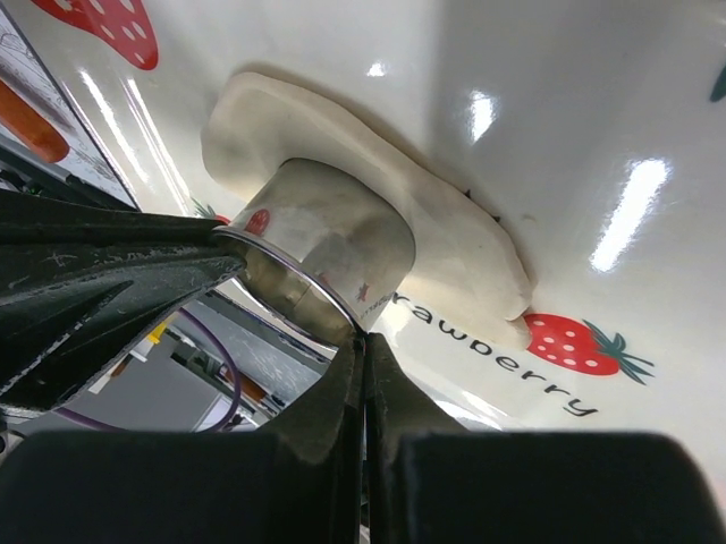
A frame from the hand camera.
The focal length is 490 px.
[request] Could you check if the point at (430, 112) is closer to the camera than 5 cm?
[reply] No
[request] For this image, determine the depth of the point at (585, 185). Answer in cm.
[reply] Roughly 9.8 cm
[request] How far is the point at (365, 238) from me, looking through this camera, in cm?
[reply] Roughly 13.7 cm
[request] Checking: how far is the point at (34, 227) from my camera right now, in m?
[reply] Roughly 0.126 m
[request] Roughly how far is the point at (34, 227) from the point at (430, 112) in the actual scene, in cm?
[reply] Roughly 10.4 cm
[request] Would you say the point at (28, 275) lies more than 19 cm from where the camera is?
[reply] No
